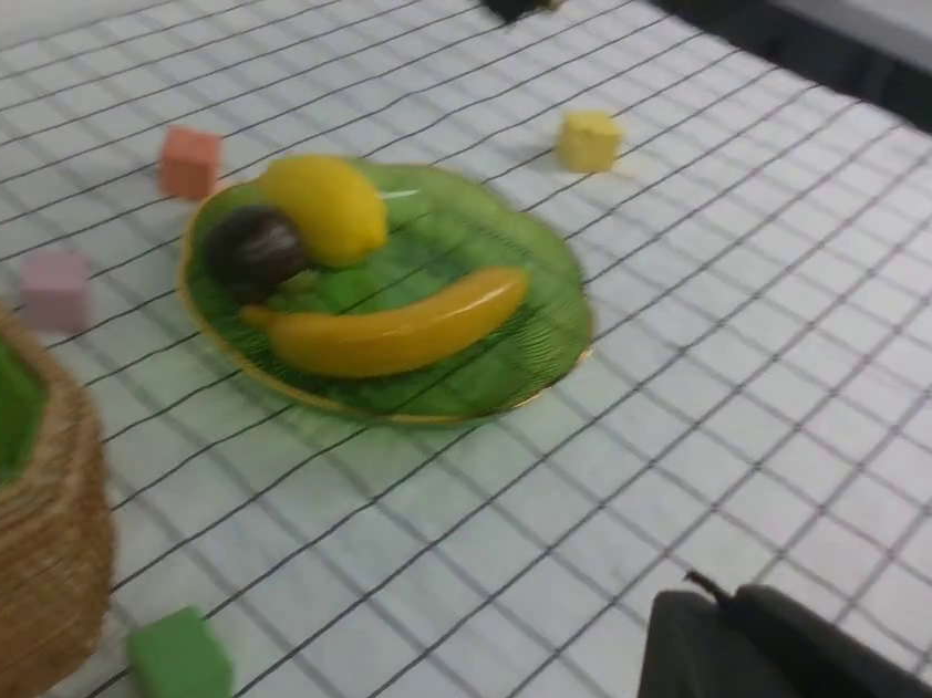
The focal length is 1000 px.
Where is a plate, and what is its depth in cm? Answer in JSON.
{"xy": [461, 233], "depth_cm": 68.0}
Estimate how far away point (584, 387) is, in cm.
60.1
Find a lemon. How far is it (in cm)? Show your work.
Position in the image: (313, 186)
Edge pixels: (293, 156), (367, 255)
Span in the image = √((367 − 293)² + (255 − 156)²) = 124 px
Physical span ≈ 7.8 cm
Depth = focal length × physical span / span in the image = 1000 × 7.8 / 124 = 62.9 cm
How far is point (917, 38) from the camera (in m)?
1.07
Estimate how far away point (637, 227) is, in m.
0.73
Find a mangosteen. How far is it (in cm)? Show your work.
Position in the image: (255, 250)
Edge pixels: (216, 278), (294, 224)
Span in the image = √((294 − 216)² + (278 − 224)²) = 95 px
Physical span ≈ 5.6 cm
Depth = focal length × physical span / span in the image = 1000 × 5.6 / 95 = 58.9 cm
